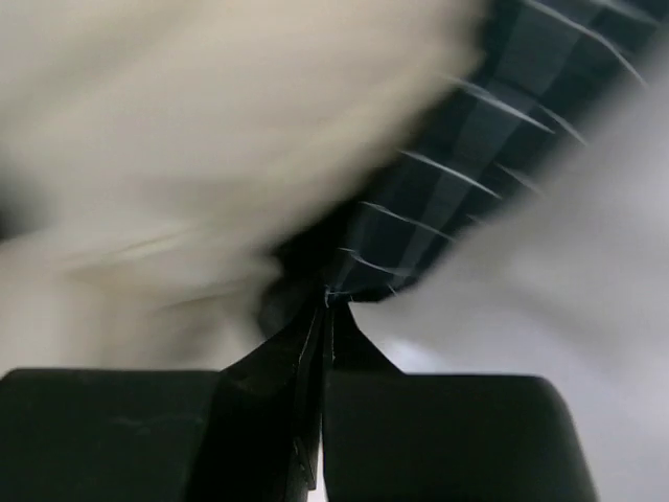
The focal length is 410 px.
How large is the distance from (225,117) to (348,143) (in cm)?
5.3

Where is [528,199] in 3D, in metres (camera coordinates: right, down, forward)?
(0.082, -0.022, 0.178)

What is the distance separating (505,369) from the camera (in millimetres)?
192

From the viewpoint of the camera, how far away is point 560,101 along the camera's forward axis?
0.144m

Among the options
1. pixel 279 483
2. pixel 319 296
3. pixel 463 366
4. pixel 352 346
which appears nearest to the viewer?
pixel 279 483

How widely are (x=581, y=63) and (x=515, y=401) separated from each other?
0.479 ft

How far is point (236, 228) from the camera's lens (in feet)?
0.629

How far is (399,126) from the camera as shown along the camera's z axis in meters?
0.161

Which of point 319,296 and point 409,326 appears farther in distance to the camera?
point 409,326

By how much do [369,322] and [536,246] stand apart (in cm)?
9.0

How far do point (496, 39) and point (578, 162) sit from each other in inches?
2.53

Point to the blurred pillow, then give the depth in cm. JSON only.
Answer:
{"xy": [200, 126], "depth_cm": 17.6}

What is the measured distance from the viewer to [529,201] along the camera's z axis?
0.178 metres

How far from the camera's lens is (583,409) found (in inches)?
7.07

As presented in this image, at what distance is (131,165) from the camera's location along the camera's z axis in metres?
0.190

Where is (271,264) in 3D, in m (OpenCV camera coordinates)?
(-0.033, 0.007, 0.193)

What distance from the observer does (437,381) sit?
34 millimetres

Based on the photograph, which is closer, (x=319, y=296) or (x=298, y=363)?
(x=298, y=363)

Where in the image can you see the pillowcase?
[491, 137]
